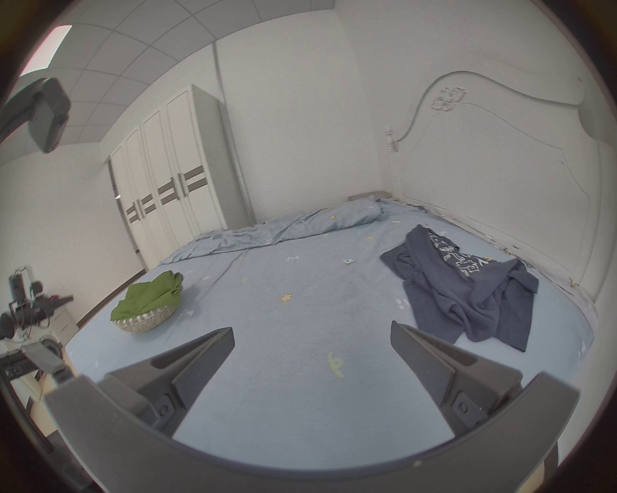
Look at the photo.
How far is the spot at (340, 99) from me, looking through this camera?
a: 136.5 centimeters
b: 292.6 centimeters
a: 136.5 centimeters
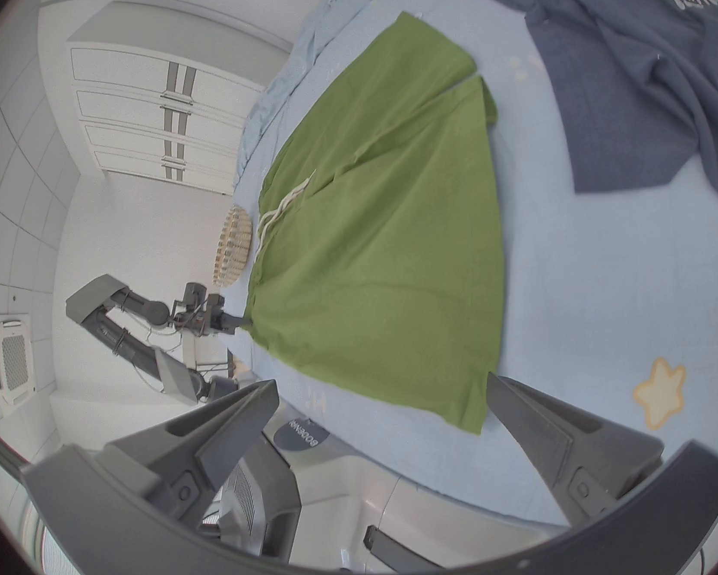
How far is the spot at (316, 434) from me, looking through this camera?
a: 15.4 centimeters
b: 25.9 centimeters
b: 25.9 centimeters
